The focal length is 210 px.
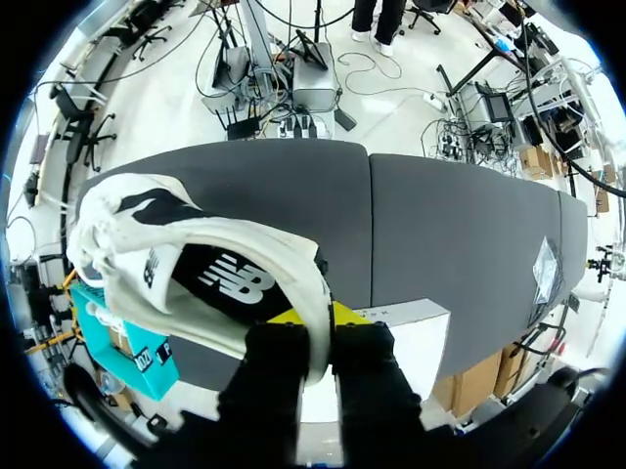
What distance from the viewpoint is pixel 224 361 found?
1.429 ft

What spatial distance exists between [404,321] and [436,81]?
194.4 cm

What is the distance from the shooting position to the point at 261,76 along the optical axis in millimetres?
897

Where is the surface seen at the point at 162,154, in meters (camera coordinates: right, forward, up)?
(-0.437, 0.432, 0.212)

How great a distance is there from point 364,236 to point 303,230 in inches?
5.30

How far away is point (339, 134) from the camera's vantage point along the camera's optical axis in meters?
1.204

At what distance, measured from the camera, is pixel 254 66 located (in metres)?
0.834

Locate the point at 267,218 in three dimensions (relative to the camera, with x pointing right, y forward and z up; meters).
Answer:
(-0.110, 0.443, 0.025)

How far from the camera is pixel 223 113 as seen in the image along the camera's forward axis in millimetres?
1004

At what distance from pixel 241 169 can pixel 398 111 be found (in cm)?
129.4

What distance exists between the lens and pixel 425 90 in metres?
1.229

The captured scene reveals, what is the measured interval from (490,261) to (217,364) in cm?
86.2

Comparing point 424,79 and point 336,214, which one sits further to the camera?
point 424,79

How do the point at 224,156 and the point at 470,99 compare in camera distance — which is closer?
the point at 224,156

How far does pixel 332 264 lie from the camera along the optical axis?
0.449 meters

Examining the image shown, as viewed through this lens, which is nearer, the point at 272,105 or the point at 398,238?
the point at 398,238

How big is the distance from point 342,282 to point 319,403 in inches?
12.54

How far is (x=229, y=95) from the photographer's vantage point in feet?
2.887

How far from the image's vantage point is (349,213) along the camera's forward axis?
1.477ft

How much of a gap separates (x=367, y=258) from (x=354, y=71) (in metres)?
1.489

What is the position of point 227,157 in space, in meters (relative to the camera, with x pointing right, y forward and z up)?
(-0.216, 0.439, 0.173)

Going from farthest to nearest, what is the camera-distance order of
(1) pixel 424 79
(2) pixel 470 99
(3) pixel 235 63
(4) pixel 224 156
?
(1) pixel 424 79
(2) pixel 470 99
(3) pixel 235 63
(4) pixel 224 156

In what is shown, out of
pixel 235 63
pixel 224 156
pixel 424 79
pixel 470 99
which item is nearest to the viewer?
pixel 224 156
